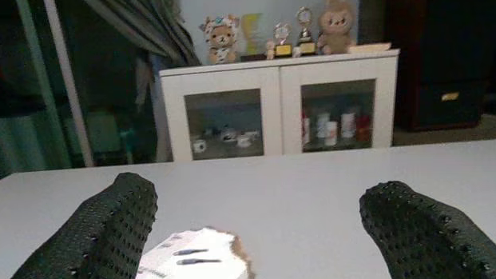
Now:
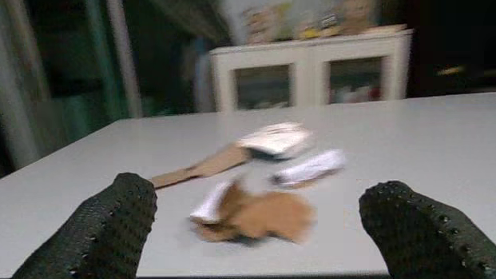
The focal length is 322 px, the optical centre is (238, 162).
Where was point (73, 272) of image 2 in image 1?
on the gripper
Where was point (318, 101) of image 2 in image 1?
[294, 133]
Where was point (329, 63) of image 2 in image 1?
[305, 87]
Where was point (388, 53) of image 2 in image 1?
[374, 76]
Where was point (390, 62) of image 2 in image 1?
[376, 87]
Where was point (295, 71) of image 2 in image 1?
[264, 97]
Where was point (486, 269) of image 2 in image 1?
on the gripper
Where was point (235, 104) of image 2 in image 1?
[192, 137]
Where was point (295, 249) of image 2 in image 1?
out of view
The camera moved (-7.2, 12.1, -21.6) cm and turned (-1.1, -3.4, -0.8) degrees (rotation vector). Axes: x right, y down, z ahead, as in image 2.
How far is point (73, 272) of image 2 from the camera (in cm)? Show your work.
Match in image 1: it moves with the camera, so can't triangulate
Depth by eye ≈ 6.0 cm
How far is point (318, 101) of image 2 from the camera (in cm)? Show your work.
Match in image 1: (294, 133)
Lens distortion: small
Corrected for the turn = (294, 133) rotated by (1.1, 3.4, 0.8) degrees = (314, 127)
Parallax in y = 127 - 101 = 26 px
Pixels from centre = 127 - 162 = -35 px
Depth = (focal length * move down - pixels from centre * move ahead) / parallax = (322 * 12.1 - (-35) * (-21.6)) / 26 = (3896.2 - 756) / 26 = 3140.2 / 26 = 120.8 cm
